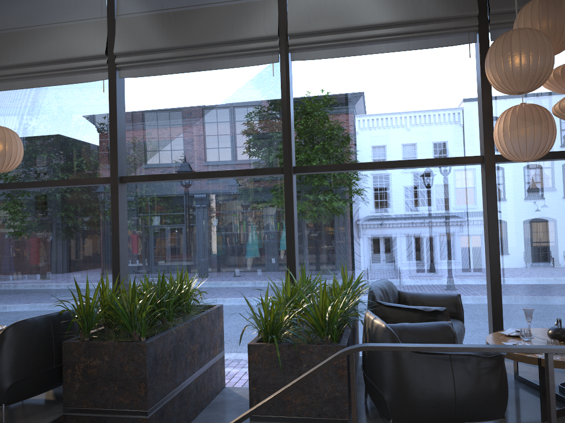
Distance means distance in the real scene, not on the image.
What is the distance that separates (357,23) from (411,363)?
144 inches

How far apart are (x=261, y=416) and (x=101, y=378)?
1255 mm

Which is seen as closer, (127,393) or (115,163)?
(127,393)

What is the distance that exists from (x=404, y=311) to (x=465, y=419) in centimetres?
134

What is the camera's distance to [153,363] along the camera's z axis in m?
3.72

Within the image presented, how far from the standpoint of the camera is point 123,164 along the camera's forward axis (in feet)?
19.2

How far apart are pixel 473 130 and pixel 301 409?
2023cm

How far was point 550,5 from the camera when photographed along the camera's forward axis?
375cm

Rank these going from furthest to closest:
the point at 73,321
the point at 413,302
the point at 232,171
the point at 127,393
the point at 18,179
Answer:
the point at 18,179
the point at 232,171
the point at 413,302
the point at 73,321
the point at 127,393

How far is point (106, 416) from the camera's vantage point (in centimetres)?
366

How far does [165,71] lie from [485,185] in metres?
3.74

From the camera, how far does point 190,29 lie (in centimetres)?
557

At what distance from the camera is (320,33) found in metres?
5.30

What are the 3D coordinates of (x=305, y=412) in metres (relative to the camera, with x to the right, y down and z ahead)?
(0.16, 1.39, 3.38)

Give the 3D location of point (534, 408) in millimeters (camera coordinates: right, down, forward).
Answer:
(1810, 1418, 3509)

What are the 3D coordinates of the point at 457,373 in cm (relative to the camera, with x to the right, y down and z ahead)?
(104, 97, 291)

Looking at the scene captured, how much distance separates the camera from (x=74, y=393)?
3.73 metres

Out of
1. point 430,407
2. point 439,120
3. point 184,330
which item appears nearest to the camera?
point 430,407

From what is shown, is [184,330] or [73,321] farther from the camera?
[184,330]

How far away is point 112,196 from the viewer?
18.7 feet

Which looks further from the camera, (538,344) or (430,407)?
(538,344)

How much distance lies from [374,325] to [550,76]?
8.20ft

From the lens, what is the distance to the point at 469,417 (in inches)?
114
